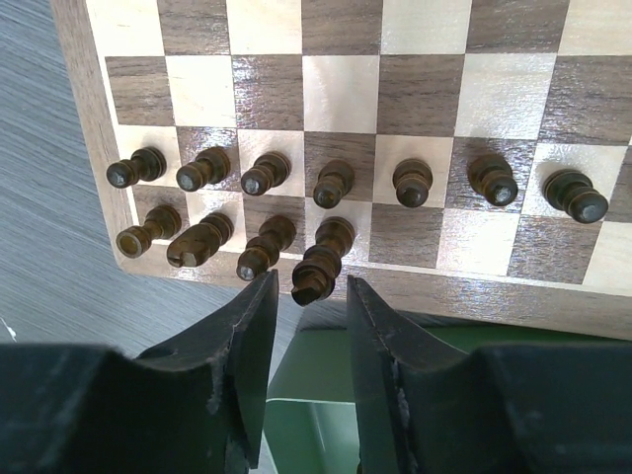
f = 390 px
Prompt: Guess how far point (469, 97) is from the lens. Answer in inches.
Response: 5.7

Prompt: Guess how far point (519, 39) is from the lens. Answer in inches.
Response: 5.2

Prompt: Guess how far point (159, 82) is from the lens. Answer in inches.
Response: 6.7

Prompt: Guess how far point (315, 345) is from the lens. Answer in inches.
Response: 8.6

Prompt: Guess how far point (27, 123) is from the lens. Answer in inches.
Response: 8.8

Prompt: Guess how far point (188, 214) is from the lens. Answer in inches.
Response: 7.7

